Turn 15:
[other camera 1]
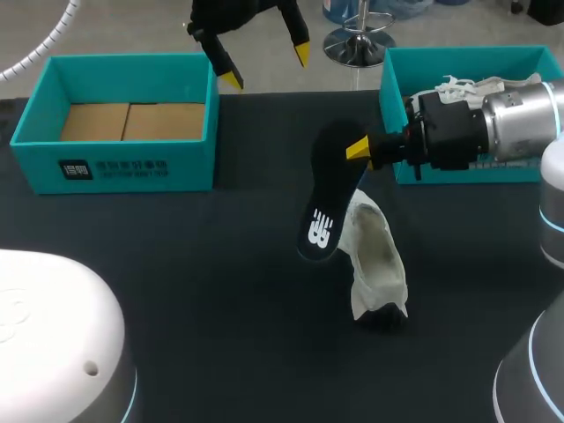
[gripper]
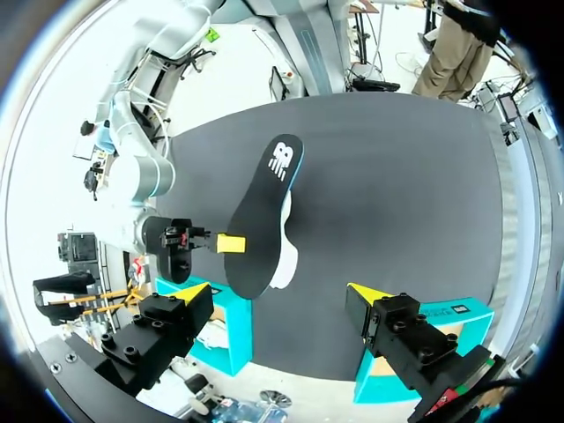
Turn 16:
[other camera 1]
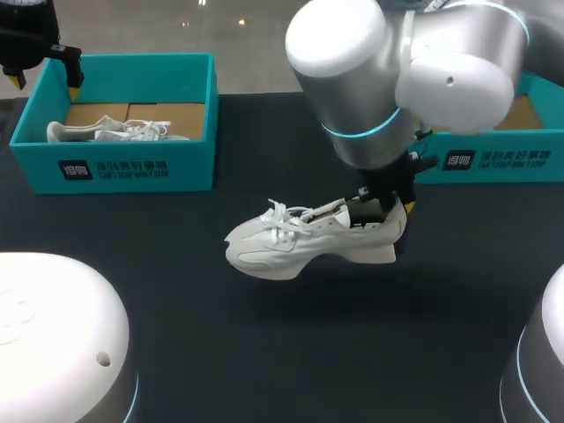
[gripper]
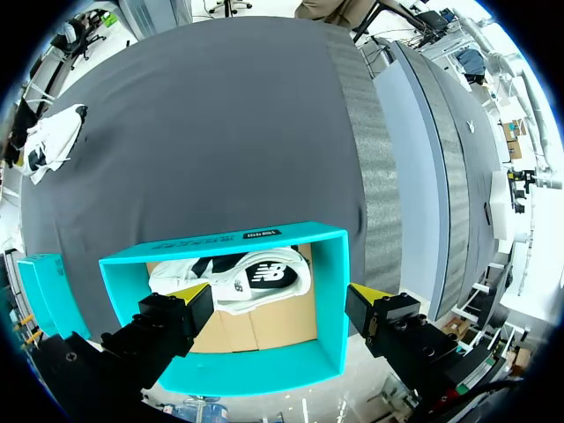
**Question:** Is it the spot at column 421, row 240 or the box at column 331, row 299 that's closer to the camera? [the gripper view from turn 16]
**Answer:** The box at column 331, row 299.

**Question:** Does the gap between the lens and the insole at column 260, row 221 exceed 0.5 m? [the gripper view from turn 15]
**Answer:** No.

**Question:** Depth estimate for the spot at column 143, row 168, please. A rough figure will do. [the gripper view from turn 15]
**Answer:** 0.32 m.

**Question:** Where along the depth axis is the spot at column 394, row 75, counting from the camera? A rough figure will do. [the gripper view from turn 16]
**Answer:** 0.54 m.

